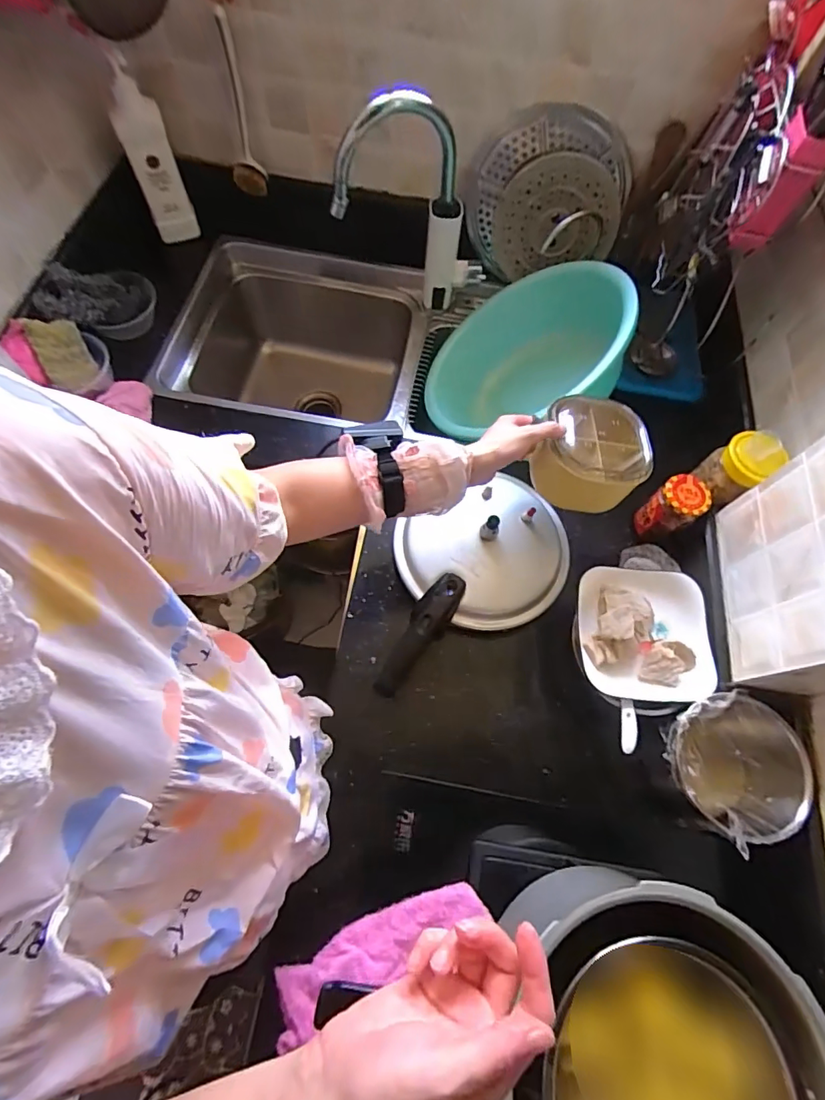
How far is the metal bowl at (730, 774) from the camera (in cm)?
60.6
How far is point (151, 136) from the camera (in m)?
0.84
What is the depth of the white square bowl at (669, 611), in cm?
63.9
